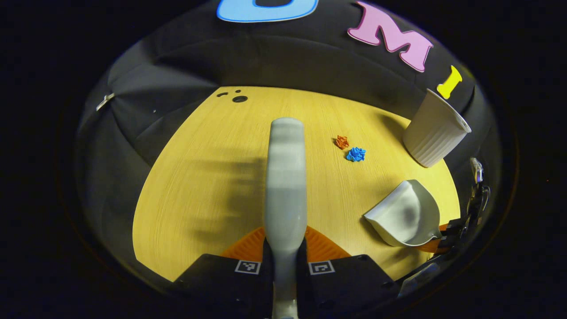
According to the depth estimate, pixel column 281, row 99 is 44.8 cm from the camera.
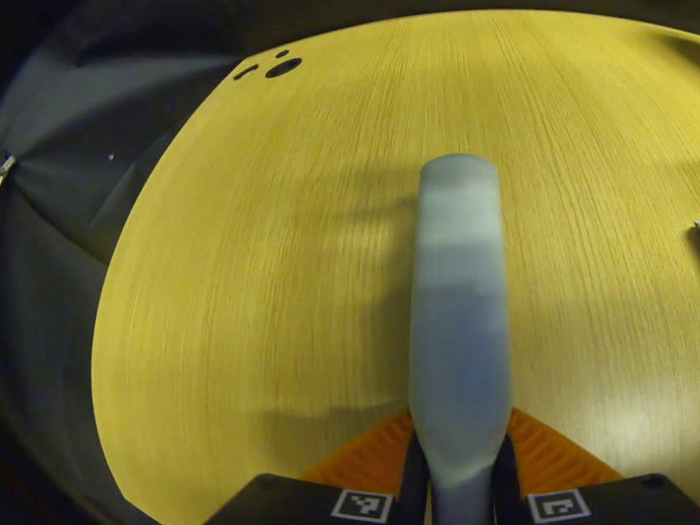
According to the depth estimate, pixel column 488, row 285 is 11.7 cm from the camera.
